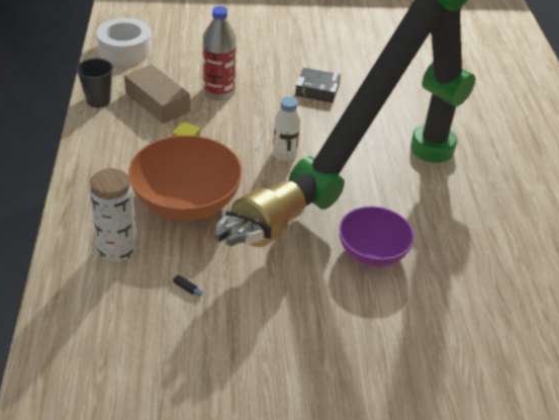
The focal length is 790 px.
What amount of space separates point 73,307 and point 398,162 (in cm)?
65.6

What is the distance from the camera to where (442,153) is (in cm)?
147.5

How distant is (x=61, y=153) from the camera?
1451 mm

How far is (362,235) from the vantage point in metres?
1.333

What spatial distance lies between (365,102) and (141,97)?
1.663 ft

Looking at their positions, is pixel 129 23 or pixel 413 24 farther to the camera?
pixel 129 23

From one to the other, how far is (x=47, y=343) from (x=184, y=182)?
1.296 feet

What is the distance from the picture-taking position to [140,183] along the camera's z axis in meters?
1.357

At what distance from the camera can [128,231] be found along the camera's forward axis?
1227 millimetres

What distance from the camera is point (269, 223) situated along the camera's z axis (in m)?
1.184

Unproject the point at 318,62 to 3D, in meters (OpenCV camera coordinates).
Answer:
(0.086, -0.322, 1.725)

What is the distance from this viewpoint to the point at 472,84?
140.9cm

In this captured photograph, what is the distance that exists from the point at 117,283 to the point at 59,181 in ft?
0.886

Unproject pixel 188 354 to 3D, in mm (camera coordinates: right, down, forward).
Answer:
(-131, 208, 1143)

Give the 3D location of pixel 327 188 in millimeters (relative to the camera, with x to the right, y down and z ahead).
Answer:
(77, -35, 1293)

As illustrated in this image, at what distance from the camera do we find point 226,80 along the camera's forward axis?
5.155 ft

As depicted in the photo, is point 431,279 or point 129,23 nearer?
point 431,279

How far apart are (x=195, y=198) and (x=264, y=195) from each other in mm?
214

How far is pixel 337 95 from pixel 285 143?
24.7 cm

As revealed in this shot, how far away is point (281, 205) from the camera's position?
1.205 metres
